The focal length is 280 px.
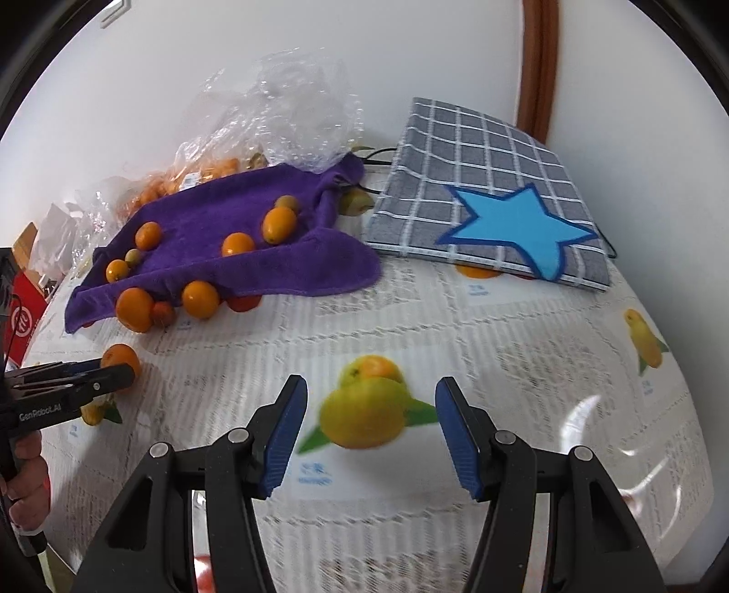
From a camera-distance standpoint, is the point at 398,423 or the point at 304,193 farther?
the point at 304,193

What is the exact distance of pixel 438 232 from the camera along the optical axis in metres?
0.223

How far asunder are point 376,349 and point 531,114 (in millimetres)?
551

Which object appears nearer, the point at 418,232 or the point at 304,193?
the point at 418,232

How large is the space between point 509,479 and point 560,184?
1.155 ft

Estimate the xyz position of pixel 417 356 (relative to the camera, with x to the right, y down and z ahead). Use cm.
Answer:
(3.0, 2.9, 17.7)

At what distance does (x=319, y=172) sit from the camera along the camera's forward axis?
0.300 m

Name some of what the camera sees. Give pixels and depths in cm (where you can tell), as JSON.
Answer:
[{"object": "red box", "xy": [23, 314]}, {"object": "blue star", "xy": [501, 214], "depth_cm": 24.3}, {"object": "clear plastic bag", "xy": [283, 105]}]

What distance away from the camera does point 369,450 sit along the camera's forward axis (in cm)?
13.3

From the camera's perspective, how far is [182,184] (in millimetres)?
392

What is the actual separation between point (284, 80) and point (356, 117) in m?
0.103

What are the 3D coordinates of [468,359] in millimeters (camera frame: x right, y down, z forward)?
(64, 31, 172)

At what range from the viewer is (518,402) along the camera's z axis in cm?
14.7

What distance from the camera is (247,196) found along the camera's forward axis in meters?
0.340

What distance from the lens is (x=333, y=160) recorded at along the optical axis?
292 millimetres

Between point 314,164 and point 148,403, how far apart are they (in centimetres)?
30.8

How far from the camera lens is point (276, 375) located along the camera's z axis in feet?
0.570

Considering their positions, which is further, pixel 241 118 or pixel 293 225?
pixel 241 118
